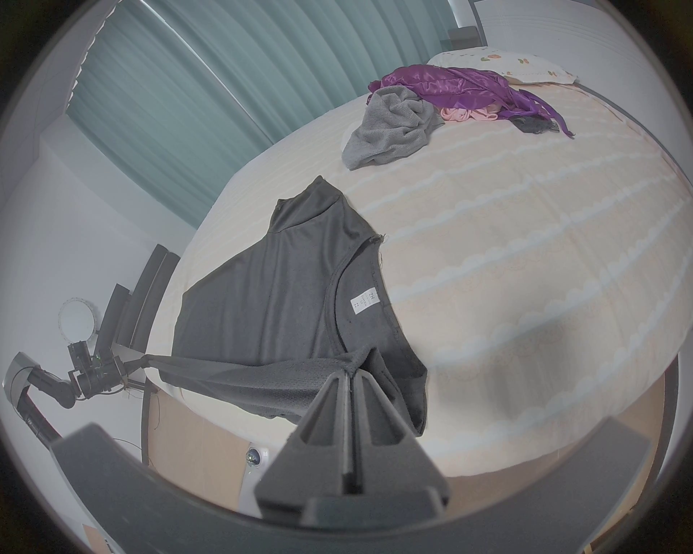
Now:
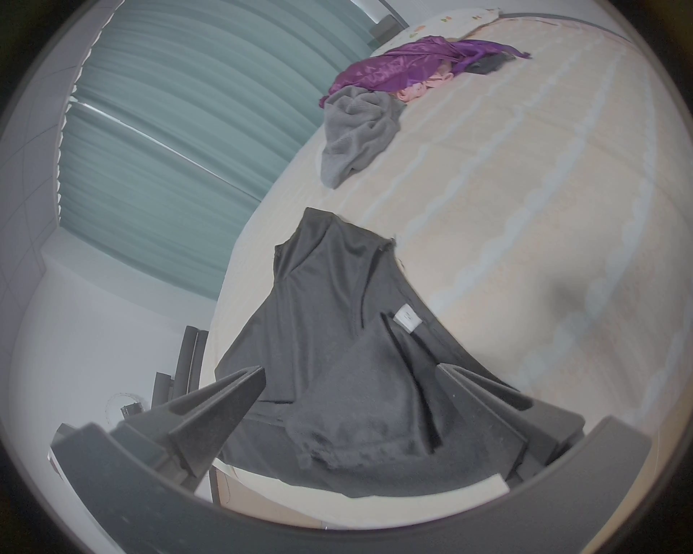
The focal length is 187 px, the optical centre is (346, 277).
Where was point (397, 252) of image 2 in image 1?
[381, 247]
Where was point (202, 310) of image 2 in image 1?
[177, 232]
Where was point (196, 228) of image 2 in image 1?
[199, 148]
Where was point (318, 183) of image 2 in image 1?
[337, 156]
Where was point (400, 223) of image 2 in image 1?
[392, 226]
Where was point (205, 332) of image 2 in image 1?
[174, 255]
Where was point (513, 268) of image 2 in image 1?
[454, 291]
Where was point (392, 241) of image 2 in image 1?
[381, 238]
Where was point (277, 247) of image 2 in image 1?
[280, 200]
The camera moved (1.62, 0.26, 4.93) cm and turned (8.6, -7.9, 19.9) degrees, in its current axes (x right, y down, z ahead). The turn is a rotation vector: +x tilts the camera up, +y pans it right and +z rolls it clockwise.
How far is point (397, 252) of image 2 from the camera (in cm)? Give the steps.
Same point in image 1: (381, 247)
Lens distortion: small
Without the rotation = (381, 247) rotated by (-8.6, 7.9, -19.9) degrees = (399, 260)
Disparity in y = 260 - 252 = 8 px, too small to triangulate
Depth by eye ≈ 18.5 cm
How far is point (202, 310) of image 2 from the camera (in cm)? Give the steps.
Same point in image 1: (177, 232)
Lens distortion: too large to triangulate
Depth by eye ≈ 212.4 cm
